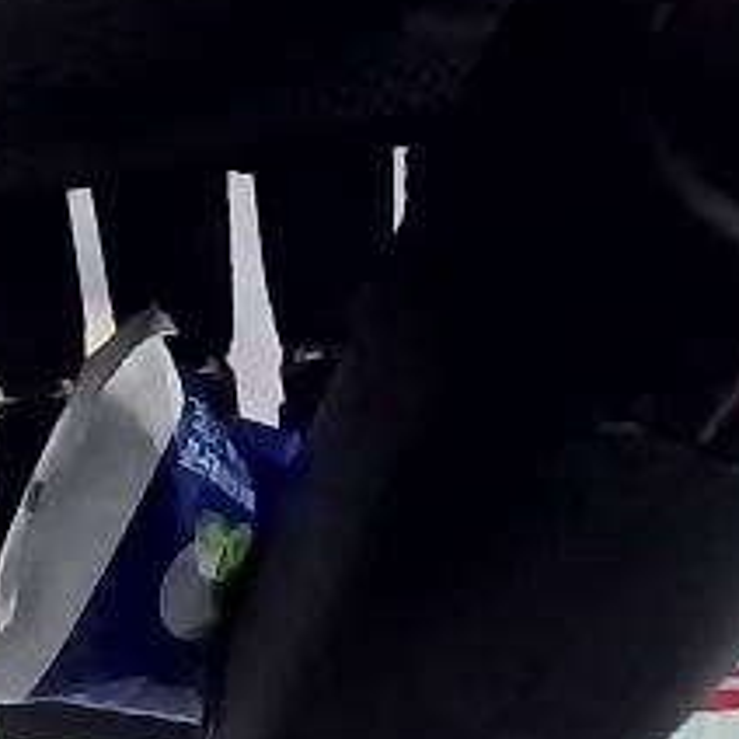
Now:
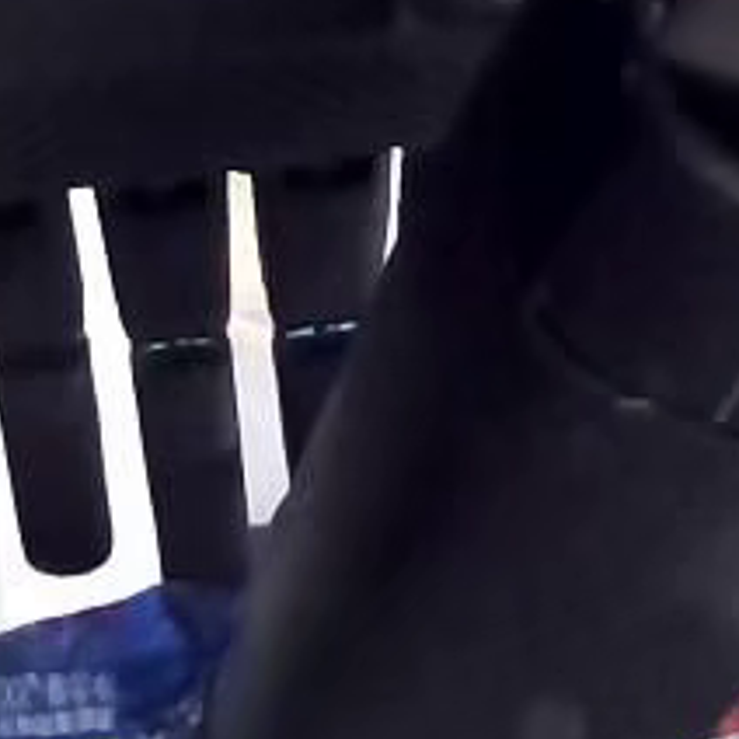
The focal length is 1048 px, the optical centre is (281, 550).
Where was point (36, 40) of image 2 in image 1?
on the gripper
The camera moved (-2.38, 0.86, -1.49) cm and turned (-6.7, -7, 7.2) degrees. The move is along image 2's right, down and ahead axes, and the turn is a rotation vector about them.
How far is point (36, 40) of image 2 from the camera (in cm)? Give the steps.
Match in image 1: it moves with the camera, so can't triangulate
Depth ≈ 5.1 cm
